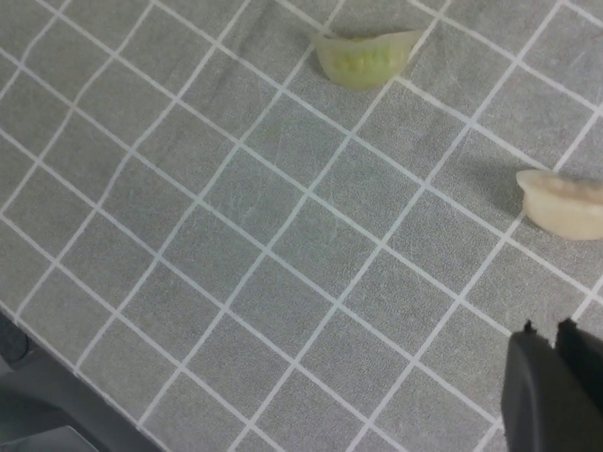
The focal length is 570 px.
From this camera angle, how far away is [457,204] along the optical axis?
29.2cm

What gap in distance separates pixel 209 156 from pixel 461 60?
0.147m

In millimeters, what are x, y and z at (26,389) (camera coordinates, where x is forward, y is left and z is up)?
(572, 270, -162)

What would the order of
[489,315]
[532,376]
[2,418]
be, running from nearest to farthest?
1. [532,376]
2. [489,315]
3. [2,418]

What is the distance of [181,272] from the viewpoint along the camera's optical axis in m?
0.320

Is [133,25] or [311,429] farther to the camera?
[133,25]

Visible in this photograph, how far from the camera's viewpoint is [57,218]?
0.342 metres

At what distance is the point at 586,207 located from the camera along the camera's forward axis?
0.843 ft

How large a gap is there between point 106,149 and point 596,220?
26.6 centimetres

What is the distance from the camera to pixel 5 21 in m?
0.370

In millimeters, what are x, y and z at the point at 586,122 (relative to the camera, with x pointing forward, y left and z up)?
(284, -144, 52)

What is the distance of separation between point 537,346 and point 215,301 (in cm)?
23.2

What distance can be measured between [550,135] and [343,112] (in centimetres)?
10.8

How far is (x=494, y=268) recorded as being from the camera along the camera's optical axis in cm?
28.4

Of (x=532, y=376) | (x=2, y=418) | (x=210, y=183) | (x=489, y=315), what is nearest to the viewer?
(x=532, y=376)

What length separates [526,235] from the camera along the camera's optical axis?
0.929ft

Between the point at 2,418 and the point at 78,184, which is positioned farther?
the point at 2,418

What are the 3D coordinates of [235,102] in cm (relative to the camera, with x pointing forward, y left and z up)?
(32.7, 3.7, 7.0)

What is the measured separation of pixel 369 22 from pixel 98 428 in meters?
0.456

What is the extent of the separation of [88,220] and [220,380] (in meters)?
0.122

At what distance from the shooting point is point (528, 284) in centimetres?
27.9

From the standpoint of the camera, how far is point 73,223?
33.9cm

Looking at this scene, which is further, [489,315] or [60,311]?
[60,311]
